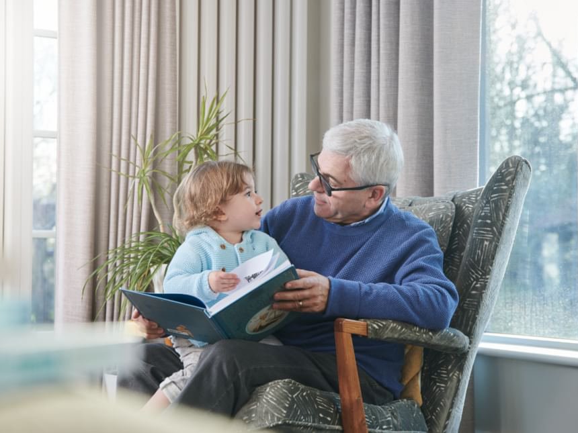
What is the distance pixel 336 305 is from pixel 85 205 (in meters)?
1.70

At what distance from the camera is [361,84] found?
301 cm

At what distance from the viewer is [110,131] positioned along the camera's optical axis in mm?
3106

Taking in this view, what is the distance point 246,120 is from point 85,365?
3.19 meters

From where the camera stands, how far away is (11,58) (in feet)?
9.91

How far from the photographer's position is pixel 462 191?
6.89ft

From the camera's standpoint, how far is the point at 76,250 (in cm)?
300

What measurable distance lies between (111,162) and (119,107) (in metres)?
0.24

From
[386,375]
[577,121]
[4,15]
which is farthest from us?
[4,15]

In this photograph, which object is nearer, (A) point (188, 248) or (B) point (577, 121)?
(A) point (188, 248)

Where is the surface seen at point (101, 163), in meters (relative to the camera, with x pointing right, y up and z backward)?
(-0.82, 0.23, -3.11)

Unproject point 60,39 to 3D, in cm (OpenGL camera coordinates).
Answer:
(-97, 75, -301)

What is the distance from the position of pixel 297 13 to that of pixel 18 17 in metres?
1.28

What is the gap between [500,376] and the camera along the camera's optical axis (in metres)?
2.59

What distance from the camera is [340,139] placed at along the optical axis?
6.33ft

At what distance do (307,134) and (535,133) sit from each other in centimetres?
119

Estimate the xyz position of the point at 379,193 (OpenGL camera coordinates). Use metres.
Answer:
(0.24, 0.06, -1.93)

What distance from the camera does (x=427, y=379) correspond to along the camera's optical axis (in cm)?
186

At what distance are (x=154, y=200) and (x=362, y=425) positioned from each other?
1.88 metres

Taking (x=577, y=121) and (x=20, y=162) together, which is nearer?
(x=577, y=121)

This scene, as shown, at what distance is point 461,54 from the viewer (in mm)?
2678

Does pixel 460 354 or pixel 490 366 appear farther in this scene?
pixel 490 366

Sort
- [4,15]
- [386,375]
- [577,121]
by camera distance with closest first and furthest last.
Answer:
[386,375] → [577,121] → [4,15]
